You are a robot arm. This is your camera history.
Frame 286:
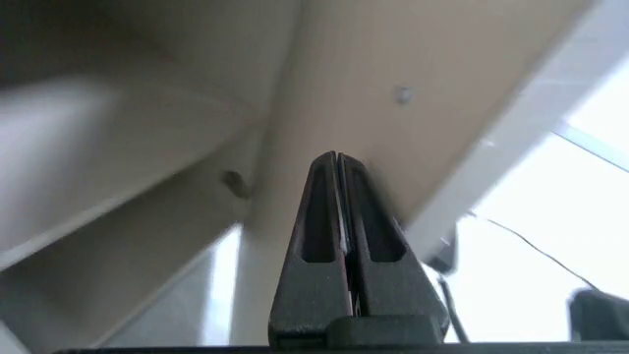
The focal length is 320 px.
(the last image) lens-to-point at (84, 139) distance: 35.3 centimeters
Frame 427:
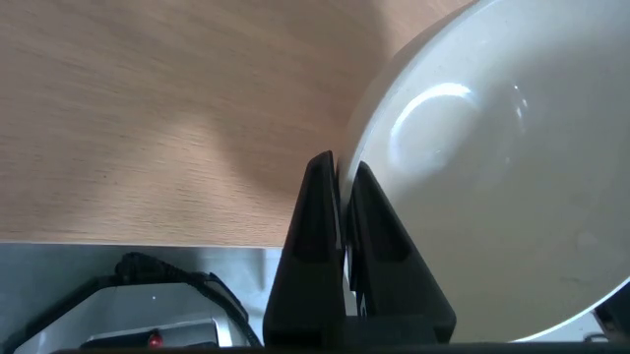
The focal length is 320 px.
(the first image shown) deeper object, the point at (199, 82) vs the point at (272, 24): the point at (199, 82)
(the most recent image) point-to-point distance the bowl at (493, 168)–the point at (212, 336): 72.8 centimeters
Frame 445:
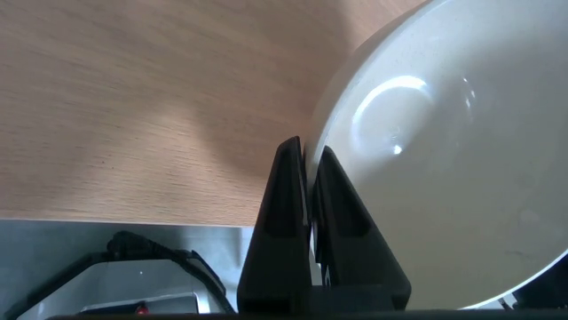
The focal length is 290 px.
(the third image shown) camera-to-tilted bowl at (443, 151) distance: 16.9 centimeters
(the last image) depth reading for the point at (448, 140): 16.7 centimeters
